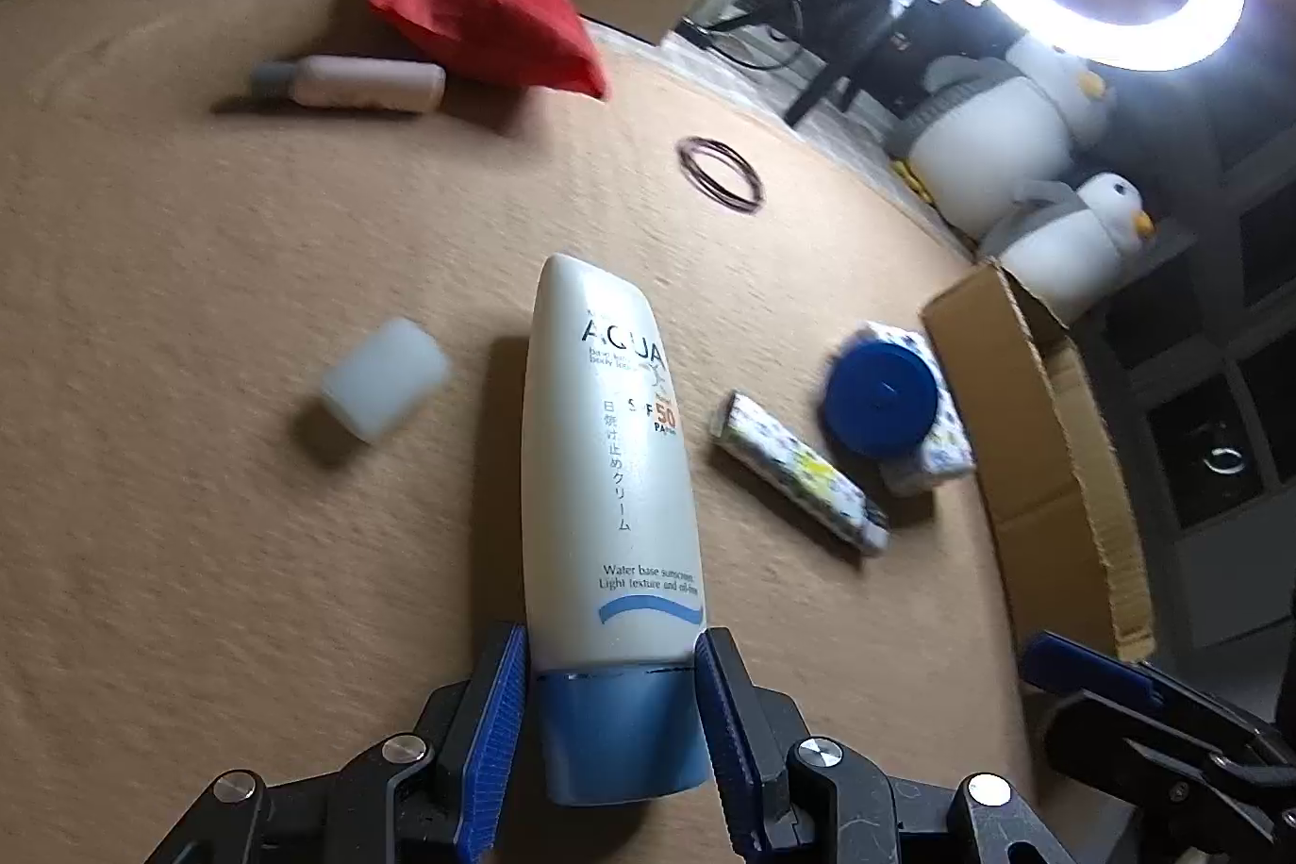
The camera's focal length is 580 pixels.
Guess how far the sunscreen tube at <616, 616> is from the lens.
=> Roughly 4.5 in from the viewpoint.
From this vantage point, how far off is the red pouch at <479, 15>?
=> Estimated at 6.4 in.
Which of the cardboard box at <1051, 475> and the small white cap at <396, 369> is at the greater distance from the camera?
=> The cardboard box.
With the gripper opened to 3 in, will the sunscreen tube at <616, 616> fit between the fingers? Write 1 for yes and 0 for no.
=> 1
